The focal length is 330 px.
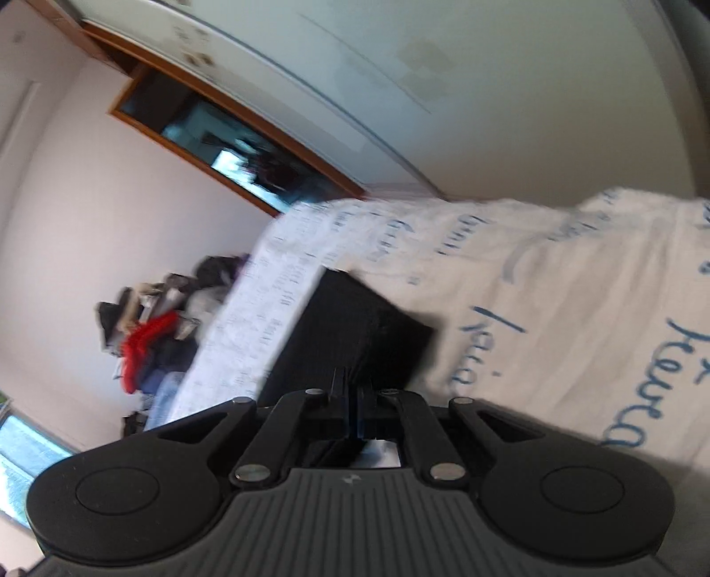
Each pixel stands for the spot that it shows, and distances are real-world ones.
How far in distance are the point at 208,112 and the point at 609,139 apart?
13.524ft

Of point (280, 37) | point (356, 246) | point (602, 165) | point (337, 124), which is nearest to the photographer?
point (356, 246)

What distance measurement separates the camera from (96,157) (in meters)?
1.940

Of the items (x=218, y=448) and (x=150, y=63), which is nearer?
(x=218, y=448)

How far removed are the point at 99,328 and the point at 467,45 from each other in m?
3.030

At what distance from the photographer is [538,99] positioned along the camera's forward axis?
359mm

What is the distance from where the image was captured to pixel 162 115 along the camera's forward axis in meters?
2.236

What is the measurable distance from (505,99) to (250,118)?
1.307 metres

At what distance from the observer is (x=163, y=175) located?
2.195m

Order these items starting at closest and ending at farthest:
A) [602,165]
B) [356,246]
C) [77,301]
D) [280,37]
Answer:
[356,246]
[602,165]
[280,37]
[77,301]

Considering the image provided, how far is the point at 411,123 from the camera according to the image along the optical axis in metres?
0.689

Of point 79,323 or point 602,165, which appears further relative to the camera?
point 79,323

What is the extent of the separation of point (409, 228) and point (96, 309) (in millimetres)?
2681

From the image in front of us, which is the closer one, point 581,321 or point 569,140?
point 581,321

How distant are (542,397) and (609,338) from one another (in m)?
0.026

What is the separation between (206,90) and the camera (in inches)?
49.68

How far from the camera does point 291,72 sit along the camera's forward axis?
0.741 meters

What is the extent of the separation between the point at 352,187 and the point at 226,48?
36.97 inches

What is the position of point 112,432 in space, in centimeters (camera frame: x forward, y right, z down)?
(244.0, -233.1, 130.7)

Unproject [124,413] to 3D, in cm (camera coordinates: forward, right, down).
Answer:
(245.4, -213.3, 107.5)

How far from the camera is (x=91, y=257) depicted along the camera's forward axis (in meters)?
2.095

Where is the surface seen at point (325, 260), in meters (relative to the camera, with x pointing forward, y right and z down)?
(0.318, -0.025, -0.038)

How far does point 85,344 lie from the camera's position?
2.189 meters
